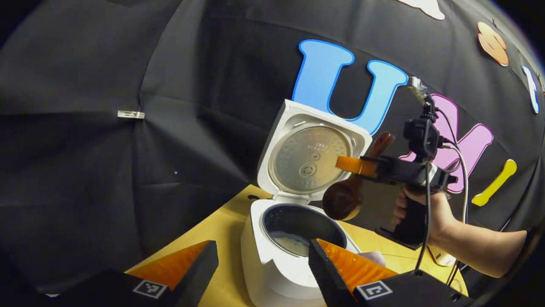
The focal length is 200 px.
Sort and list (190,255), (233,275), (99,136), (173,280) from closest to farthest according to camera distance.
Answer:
(173,280)
(190,255)
(233,275)
(99,136)

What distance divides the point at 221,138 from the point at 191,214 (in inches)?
16.86

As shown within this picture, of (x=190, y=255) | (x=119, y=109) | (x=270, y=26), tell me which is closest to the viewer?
(x=190, y=255)

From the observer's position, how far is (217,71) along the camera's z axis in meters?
0.60

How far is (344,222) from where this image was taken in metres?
0.75

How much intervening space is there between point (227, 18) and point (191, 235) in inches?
30.36

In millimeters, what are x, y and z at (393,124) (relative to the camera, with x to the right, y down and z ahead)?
(372, -101, 516)

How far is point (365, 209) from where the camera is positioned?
0.69 m

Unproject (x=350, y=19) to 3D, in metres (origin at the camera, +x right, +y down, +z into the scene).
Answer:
(0.245, -0.463, 0.435)

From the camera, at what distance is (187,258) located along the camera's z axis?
0.10 metres

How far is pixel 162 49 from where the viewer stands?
0.49 m

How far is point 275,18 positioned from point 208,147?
579mm

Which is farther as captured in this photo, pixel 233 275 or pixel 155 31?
pixel 155 31

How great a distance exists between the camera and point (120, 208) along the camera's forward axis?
0.53m

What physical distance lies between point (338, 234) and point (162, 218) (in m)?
0.68

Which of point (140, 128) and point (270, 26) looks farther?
point (140, 128)

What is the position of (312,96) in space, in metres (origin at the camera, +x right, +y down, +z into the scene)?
(0.121, -0.193, 0.555)

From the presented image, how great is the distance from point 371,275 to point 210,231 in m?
0.48

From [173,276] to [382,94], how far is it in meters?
0.62

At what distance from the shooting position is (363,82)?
497mm

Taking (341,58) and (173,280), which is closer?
(173,280)

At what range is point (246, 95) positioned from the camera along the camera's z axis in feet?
2.02

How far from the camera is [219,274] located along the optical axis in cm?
33.9
